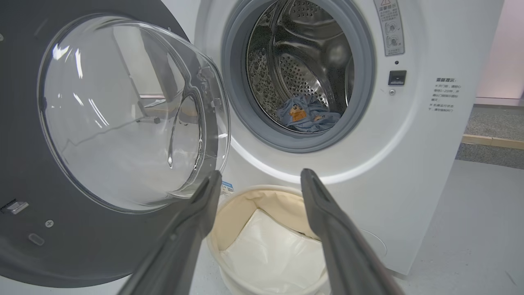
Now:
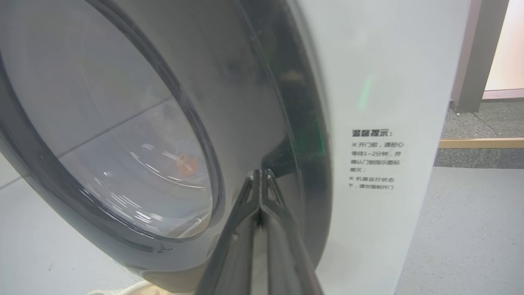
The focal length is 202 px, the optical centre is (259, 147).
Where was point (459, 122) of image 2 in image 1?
out of view
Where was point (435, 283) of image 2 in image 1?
[477, 244]
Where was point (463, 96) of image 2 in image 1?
out of view
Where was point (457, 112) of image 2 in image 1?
out of view
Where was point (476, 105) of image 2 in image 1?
out of view
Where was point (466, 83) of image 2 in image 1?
out of view
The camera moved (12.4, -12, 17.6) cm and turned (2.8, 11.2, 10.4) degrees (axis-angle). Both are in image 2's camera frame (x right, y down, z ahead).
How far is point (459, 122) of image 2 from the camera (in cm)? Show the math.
In image 1: out of view, so can't triangulate
Depth by eye ≈ 72.9 cm
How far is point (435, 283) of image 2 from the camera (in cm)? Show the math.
In image 1: (477, 244)
Lens distortion: too large to triangulate
Depth by eye ≈ 43.1 cm
